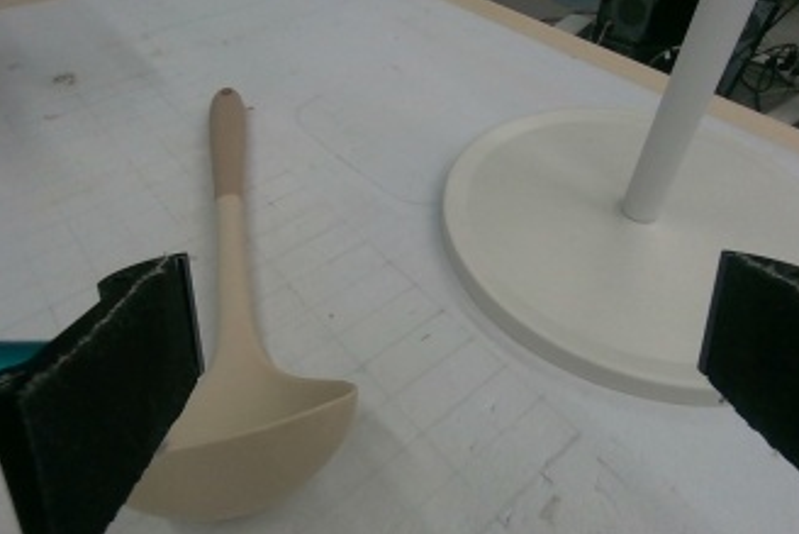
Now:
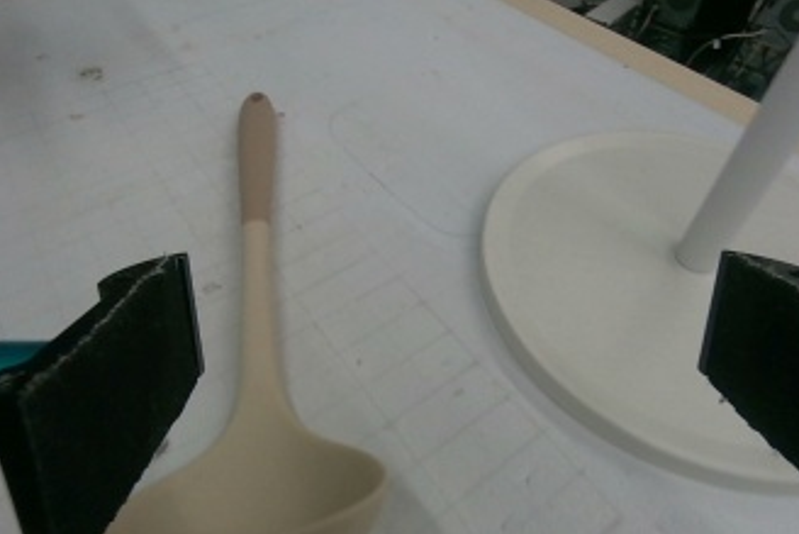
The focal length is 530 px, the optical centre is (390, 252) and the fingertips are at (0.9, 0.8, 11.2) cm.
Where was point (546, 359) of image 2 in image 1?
[506, 301]
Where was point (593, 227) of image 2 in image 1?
[545, 190]
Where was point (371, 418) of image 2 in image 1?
[344, 362]
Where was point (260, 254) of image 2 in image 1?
[234, 228]
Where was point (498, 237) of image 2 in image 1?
[457, 203]
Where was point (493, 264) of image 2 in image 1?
[454, 226]
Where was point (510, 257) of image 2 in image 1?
[469, 217]
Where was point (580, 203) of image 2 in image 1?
[533, 170]
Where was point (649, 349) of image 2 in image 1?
[601, 289]
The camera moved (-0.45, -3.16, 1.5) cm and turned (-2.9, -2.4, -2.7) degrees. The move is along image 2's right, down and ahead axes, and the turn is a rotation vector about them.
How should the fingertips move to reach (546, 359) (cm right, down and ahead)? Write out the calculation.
In image 1: (506, 301)
Lens distortion: small
Corrected for the turn = (506, 301) rotated by (2.9, 2.4, 2.7) degrees = (527, 280)
Parallax in y = 280 - 359 = -79 px
Pixels from centre = 280 - 252 = 28 px
Depth = (focal length · move down - pixels from centre · move ahead) / parallax = (530 · (-3.16) - 28 · 1.5) / (-79) = (-1674.8 - 42) / (-79) = -1716.8 / (-79) = 21.7 cm
Right of the camera = (x - centre x) · depth / focal length = (546 - 390) · 21.7 / 530 = 6.4 cm
Down from the camera = (y - centre y) · depth / focal length = (359 - 252) · 21.7 / 530 = 4.4 cm
Offset = (right, down, depth) - fingertips = (6.4, 4.4, 21.7) - (0.9, 0.8, 11.2) = (5.5, 3.6, 10.5) cm
Is that point where the fingertips would close? no
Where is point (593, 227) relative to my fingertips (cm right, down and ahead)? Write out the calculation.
In image 1: (545, 190)
Lens distortion: small
Corrected for the turn = (545, 190) rotated by (2.9, 2.4, 2.7) degrees = (574, 170)
Parallax in y = 170 - 227 = -57 px
Pixels from centre = 170 - 252 = -82 px
Depth = (focal length · move down - pixels from centre · move ahead) / parallax = (530 · (-3.16) - (-82) · 1.5) / (-57) = (-1674.8 - (-123)) / (-57) = -1551.8 / (-57) = 27.2 cm
Right of the camera = (x - centre x) · depth / focal length = (593 - 390) · 27.2 / 530 = 10.4 cm
Down from the camera = (y - centre y) · depth / focal length = (227 - 252) · 27.2 / 530 = -1.3 cm
Offset = (right, down, depth) - fingertips = (10.4, -1.3, 27.2) - (0.9, 0.8, 11.2) = (9.5, -2.1, 16.0) cm
Is that point where the fingertips would close? no
